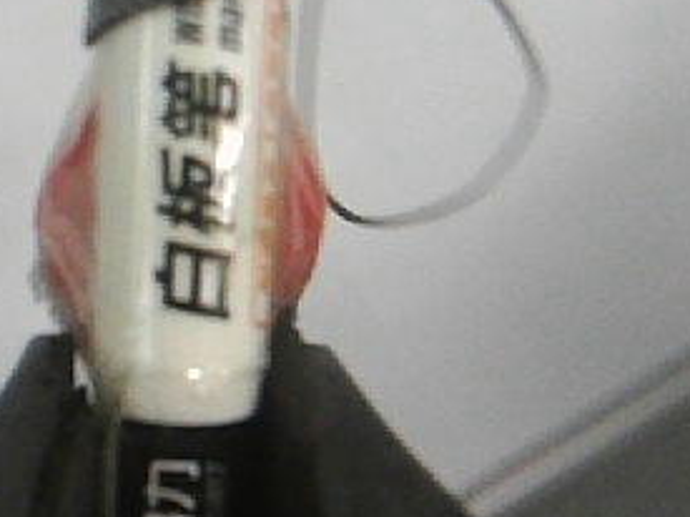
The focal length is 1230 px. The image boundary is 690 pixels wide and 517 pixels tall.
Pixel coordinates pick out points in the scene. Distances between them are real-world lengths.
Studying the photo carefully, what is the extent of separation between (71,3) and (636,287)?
8.48 inches

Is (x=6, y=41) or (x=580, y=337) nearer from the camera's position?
(x=6, y=41)

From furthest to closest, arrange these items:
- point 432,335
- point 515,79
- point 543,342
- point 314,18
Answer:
point 543,342 > point 432,335 > point 515,79 > point 314,18

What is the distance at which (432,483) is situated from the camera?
0.321ft

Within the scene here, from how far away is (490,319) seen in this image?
381mm

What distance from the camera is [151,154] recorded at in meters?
0.102

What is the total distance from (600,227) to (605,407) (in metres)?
0.073

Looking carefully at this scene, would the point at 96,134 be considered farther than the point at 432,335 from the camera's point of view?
No

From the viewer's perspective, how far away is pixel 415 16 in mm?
317

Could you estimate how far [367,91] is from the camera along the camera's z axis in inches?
12.60

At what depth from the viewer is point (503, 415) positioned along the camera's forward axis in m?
0.404

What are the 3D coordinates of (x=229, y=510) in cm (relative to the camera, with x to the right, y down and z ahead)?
(-1.0, 2.2, 10.8)

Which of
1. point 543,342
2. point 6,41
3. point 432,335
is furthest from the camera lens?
point 543,342

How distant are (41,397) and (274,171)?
1.13 inches

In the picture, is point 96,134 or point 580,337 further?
point 580,337

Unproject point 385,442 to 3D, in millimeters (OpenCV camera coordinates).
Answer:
(3, 15, 102)

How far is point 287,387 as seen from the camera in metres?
0.108

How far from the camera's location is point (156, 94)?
101mm

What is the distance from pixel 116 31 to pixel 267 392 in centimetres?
3.5

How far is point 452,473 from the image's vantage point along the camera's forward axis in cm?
40.5

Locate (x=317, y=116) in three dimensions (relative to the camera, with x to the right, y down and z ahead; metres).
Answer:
(-0.007, -0.036, 0.315)
